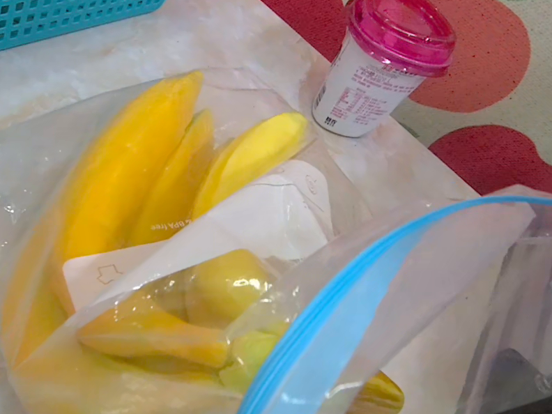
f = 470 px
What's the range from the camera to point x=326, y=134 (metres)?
It's about 0.452 metres away.
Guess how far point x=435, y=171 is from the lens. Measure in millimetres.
Roughly 501 millimetres from the viewpoint.
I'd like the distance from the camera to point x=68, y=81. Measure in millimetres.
The camera is 346 millimetres from point x=68, y=81.
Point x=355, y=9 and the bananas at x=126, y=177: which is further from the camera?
It's point x=355, y=9.
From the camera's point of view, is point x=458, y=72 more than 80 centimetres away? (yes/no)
No.
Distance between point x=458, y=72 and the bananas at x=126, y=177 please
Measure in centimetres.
approx 41.2 centimetres
